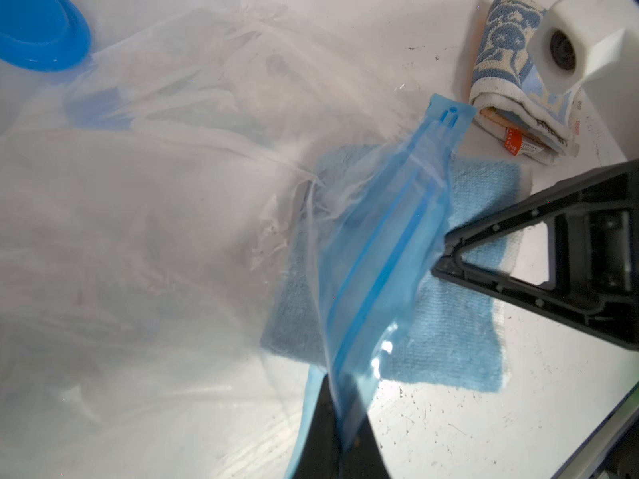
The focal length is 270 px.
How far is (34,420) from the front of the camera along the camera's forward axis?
0.519 ft

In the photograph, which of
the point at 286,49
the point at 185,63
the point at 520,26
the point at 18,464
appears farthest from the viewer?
the point at 520,26

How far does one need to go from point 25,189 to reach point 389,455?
28.9 centimetres

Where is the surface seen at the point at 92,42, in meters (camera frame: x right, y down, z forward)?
(-0.150, -0.122, 0.186)

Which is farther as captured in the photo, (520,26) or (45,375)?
(520,26)

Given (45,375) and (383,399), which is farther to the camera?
(383,399)

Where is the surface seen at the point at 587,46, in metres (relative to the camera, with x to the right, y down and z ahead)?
(0.110, -0.074, 0.101)

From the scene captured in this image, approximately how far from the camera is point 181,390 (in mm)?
175

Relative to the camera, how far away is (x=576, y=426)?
9.62 inches

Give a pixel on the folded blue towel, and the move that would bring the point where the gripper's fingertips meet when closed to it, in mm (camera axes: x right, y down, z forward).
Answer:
[453, 327], offset (57, -9, 28)

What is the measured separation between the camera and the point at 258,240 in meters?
0.196

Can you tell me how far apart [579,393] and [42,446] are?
1.369 ft

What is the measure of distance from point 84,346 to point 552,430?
1.227ft

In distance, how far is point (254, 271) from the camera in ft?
0.633

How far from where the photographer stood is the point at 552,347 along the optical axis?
24.9 centimetres

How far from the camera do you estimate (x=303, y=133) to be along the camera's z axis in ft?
0.702

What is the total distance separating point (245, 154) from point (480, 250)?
165 millimetres

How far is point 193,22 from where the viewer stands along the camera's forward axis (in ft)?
0.669
